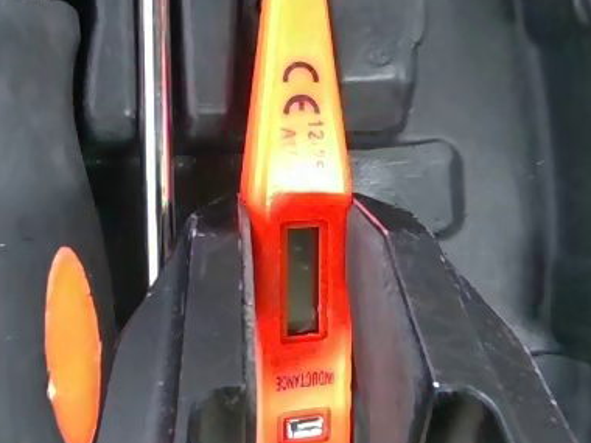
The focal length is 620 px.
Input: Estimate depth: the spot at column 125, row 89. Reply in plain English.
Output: The camera sees the spot at column 125, row 89 at a depth of 9.6 centimeters.
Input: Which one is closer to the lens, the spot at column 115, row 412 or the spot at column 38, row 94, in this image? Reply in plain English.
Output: For the spot at column 115, row 412 versus the spot at column 38, row 94, closer to the camera is the spot at column 115, row 412.
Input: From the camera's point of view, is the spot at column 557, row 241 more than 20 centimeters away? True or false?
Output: False.
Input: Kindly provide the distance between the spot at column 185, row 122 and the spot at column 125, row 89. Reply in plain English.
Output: The actual distance between the spot at column 185, row 122 and the spot at column 125, row 89 is close to 1.1 centimeters.
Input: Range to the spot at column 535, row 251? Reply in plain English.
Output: From where the picture was taken, the spot at column 535, row 251 is about 13.0 centimeters away.
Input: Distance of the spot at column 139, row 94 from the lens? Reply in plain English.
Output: The spot at column 139, row 94 appears at a camera distance of 9.7 centimeters.
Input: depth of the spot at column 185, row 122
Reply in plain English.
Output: Seen from the camera, the spot at column 185, row 122 lies at a depth of 10.0 centimeters.
